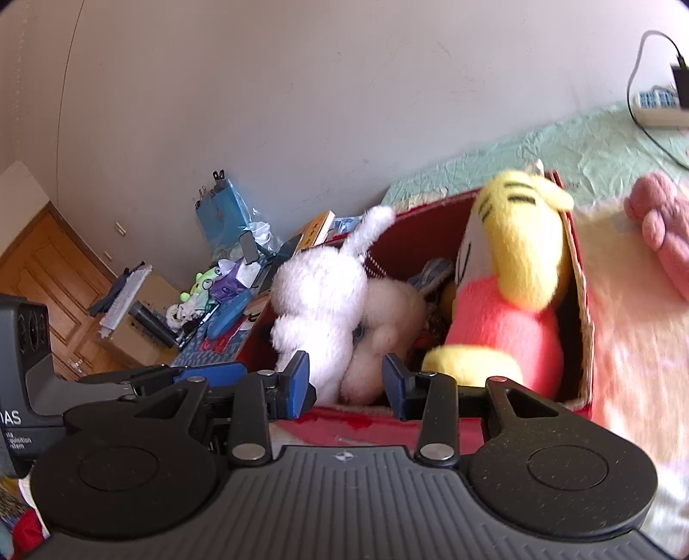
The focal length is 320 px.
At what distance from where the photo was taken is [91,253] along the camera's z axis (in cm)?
193.8

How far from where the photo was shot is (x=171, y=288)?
1189 millimetres

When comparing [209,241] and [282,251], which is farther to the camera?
[209,241]

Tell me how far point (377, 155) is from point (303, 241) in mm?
260

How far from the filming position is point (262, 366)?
30.8 centimetres

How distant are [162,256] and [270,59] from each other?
120.3 centimetres

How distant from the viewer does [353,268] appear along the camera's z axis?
0.24 metres

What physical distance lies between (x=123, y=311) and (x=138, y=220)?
53.4cm

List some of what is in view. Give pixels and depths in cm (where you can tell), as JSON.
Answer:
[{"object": "tiger", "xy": [513, 276], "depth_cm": 13.6}, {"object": "rabbit", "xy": [319, 297], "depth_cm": 22.7}, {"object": "pink plush", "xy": [663, 228]}]

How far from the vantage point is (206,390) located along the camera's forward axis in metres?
0.08

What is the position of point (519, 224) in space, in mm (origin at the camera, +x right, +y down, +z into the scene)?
(83, -27, 138)

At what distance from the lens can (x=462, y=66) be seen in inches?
18.92

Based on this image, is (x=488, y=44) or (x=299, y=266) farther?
(x=488, y=44)

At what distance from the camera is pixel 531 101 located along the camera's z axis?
0.47 metres

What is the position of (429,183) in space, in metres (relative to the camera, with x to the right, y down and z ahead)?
(0.167, -0.194, 0.613)

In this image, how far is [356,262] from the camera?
24.3cm

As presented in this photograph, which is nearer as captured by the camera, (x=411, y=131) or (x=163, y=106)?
(x=411, y=131)

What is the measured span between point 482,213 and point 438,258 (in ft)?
0.42
